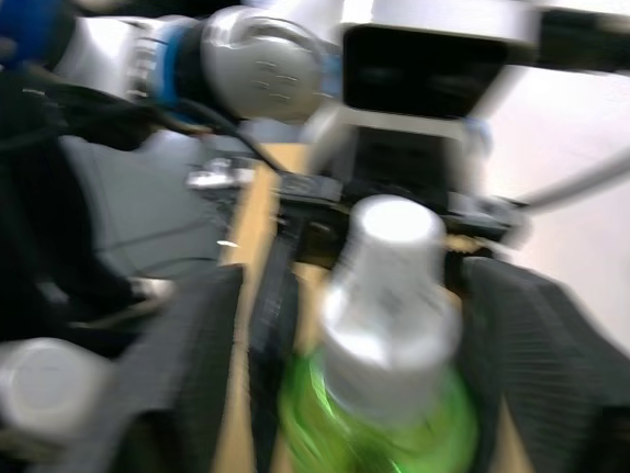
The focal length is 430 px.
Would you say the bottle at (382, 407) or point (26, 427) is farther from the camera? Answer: point (26, 427)
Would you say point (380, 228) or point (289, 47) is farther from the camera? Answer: point (289, 47)
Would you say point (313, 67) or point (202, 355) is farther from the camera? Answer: point (313, 67)
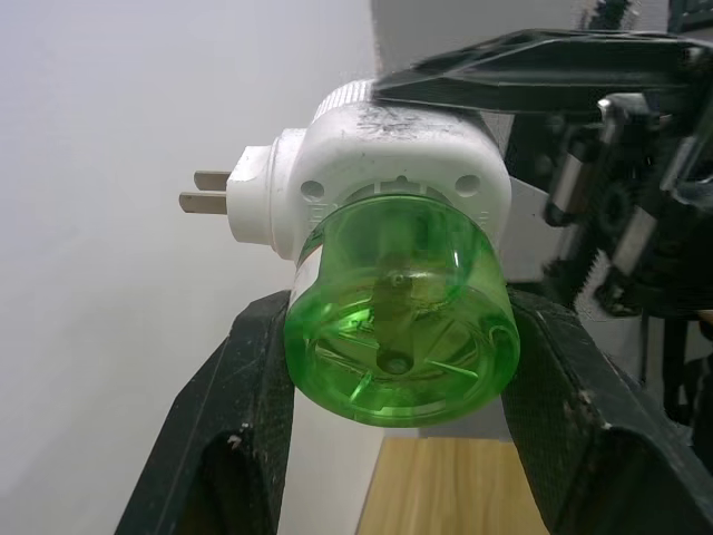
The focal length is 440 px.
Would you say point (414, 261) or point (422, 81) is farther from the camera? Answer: point (422, 81)
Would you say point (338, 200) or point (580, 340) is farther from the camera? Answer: point (338, 200)
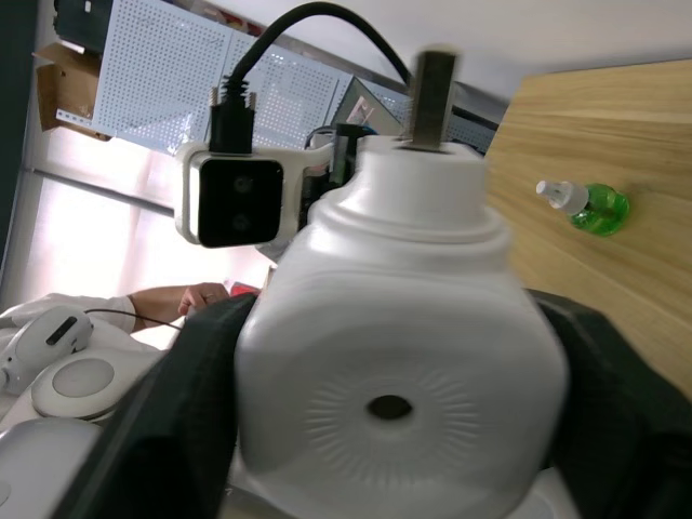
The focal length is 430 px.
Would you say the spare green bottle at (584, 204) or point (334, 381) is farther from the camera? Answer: spare green bottle at (584, 204)
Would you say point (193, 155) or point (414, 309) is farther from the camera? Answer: point (193, 155)
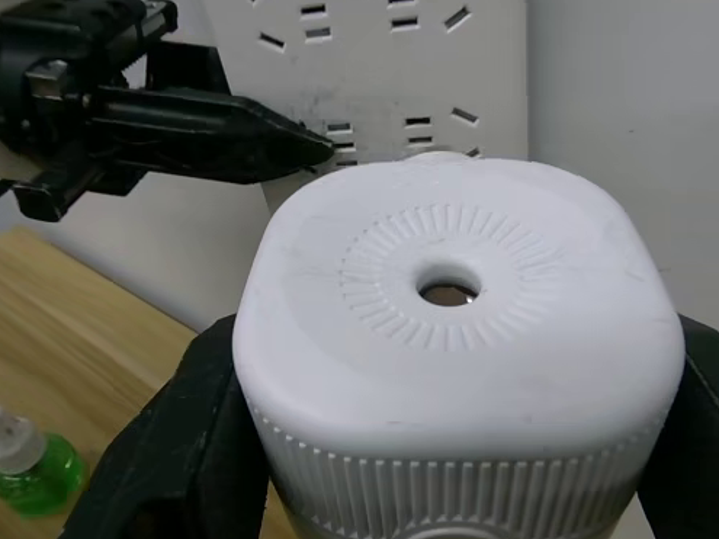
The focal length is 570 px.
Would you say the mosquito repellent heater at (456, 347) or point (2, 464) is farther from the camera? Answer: point (2, 464)
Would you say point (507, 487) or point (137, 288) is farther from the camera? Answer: point (137, 288)
